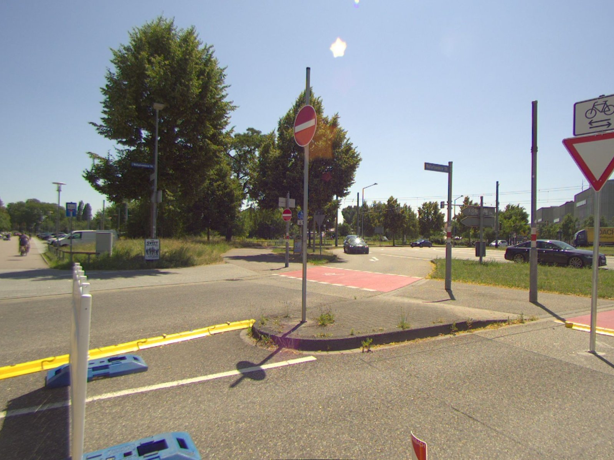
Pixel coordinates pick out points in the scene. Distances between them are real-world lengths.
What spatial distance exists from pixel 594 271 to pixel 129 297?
15509 millimetres

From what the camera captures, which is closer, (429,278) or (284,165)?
(429,278)

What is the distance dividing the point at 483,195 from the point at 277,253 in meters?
14.1

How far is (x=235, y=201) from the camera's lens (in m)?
37.3

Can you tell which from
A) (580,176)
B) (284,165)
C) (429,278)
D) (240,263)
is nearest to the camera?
(580,176)

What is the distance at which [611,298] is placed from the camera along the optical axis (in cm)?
880

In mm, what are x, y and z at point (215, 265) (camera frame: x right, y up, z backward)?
(-4024, -1521, -16734)

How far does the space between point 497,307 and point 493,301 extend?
0.77m

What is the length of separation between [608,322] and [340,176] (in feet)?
69.4

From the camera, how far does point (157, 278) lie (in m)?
12.3

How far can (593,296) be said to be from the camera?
9.06m

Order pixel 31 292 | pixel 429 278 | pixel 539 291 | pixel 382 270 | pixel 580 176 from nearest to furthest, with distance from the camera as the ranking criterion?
1. pixel 580 176
2. pixel 31 292
3. pixel 539 291
4. pixel 429 278
5. pixel 382 270

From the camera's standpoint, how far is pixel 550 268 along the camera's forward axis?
14731 millimetres

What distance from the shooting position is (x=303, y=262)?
19982 mm

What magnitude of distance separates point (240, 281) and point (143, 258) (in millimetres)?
7354

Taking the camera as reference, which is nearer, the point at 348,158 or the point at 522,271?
the point at 522,271

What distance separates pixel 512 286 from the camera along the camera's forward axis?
432 inches

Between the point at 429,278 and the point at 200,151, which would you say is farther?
the point at 200,151

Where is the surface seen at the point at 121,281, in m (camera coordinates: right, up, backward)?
(-5.51, -1.47, -11.33)

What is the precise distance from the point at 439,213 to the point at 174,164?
65550 mm

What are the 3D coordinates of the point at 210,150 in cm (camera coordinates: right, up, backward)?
(-514, 409, -2036)

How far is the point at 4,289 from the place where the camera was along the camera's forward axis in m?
6.12

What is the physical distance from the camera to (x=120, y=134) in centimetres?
1746
